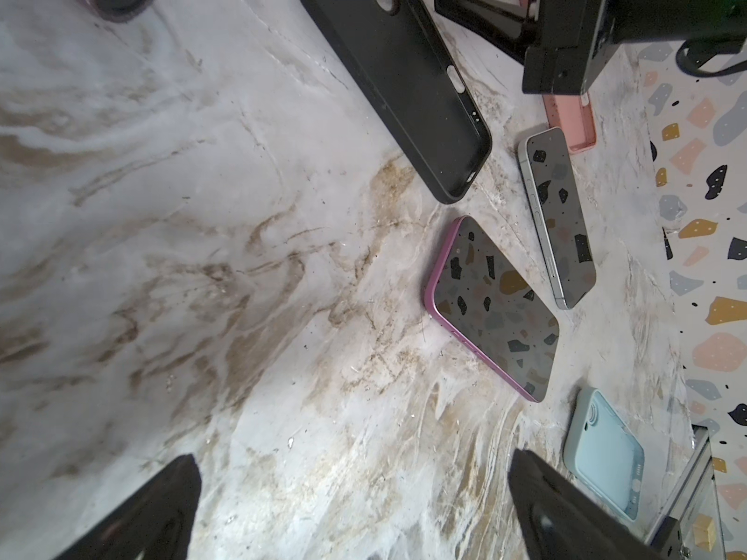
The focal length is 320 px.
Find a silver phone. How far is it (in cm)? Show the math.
Pixel: (544, 160)
Edges: (538, 134), (578, 301)
Size in pixels = sqrt((578 - 538)**2 + (301 - 134)**2) = 172 px
Physical size ~ 14.4 cm
Depth = focal length * physical size / size in pixels = 320 * 14.4 / 172 = 26.8 cm
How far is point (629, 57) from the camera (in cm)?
42.7
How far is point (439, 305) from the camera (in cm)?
19.3
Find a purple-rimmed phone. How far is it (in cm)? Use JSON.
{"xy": [482, 300], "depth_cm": 21.6}
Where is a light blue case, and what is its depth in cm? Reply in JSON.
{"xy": [603, 451], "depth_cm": 30.8}
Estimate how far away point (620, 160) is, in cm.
38.7
